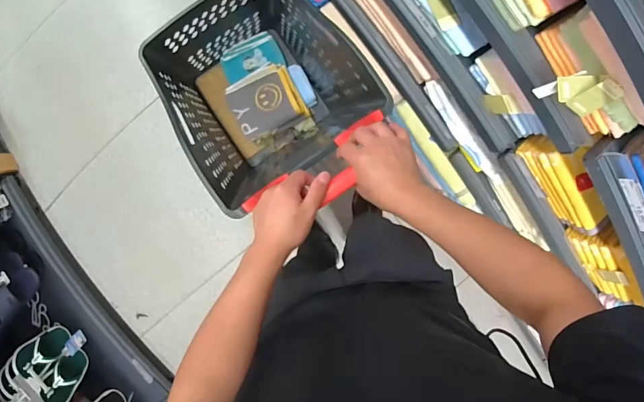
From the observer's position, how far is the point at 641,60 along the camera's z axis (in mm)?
301

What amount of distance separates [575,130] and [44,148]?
179.6 cm

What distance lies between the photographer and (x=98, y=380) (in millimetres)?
1278

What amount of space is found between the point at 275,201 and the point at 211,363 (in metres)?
0.214

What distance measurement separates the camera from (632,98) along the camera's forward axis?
0.405m

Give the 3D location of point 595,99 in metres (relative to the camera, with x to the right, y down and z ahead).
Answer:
(0.350, -0.135, 0.443)

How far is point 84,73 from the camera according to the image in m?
1.415

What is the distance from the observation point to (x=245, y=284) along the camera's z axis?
0.465 metres

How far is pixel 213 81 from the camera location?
1.333 m

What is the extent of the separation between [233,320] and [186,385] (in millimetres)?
93

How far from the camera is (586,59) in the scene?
42.5 centimetres

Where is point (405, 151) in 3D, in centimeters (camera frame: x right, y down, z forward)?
(10.8, -6.5, 53.1)

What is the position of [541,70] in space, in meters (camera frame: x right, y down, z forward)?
(0.304, -0.187, 0.505)

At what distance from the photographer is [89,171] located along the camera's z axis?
146.2 cm

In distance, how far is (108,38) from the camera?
1.407m
